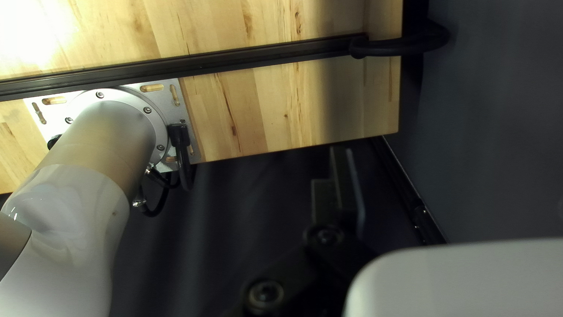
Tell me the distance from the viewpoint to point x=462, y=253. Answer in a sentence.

The depth at point x=462, y=253 is 74mm.

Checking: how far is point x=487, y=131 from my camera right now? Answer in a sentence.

Along the camera's viewing axis, point x=487, y=131 is 448mm out.

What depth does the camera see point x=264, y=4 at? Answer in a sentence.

Point x=264, y=4 has a depth from the camera of 449mm.

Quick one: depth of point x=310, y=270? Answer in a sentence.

Point x=310, y=270 is at a depth of 99mm.

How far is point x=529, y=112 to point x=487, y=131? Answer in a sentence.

The Euclidean distance from point x=529, y=112 to point x=487, y=131 measures 77mm.

